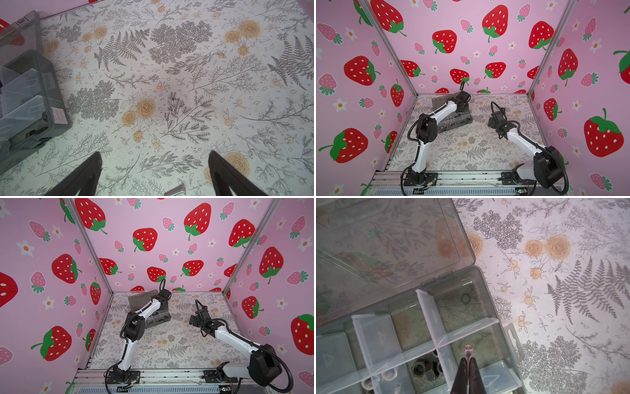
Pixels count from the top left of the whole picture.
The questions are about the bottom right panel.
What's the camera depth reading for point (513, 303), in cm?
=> 17.4 cm
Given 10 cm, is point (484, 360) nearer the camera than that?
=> no
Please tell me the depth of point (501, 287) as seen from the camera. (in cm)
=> 17.5 cm
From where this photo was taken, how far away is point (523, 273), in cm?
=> 17.7 cm
